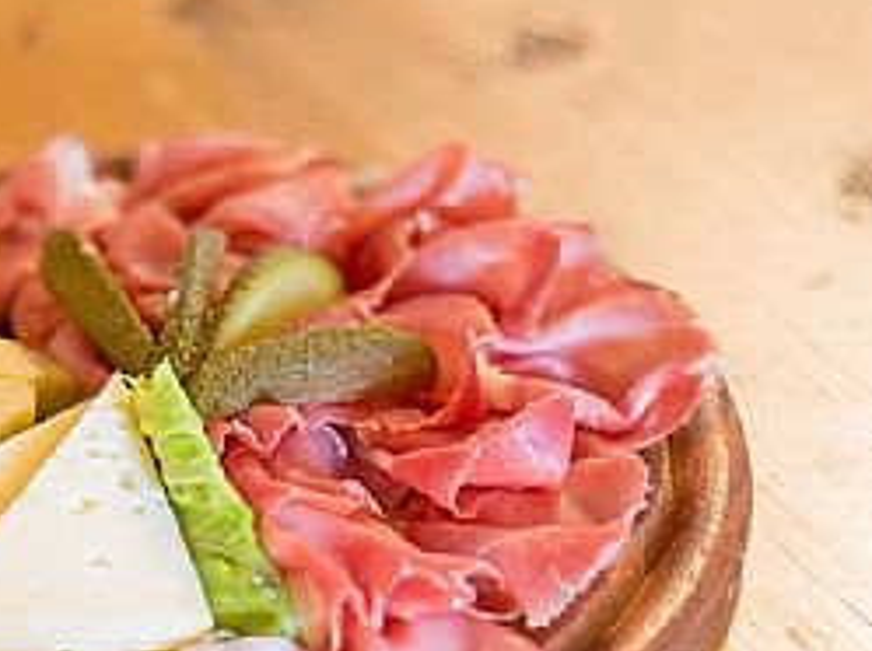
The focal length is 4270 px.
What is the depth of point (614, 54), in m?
1.23
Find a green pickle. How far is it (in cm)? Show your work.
Location: (316, 369)
Edge pixels: (190, 386), (432, 355)
Size in the image = √((432 - 190)² + (386 - 355)²) = 244 px
Real size ≈ 5.8 cm
Depth = focal length · real size / size in the image = 4270 · 5.8 / 244 = 101.5 cm
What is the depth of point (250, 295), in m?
1.05
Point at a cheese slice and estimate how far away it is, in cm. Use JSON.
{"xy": [78, 558], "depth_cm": 97.8}
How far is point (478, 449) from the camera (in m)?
1.00
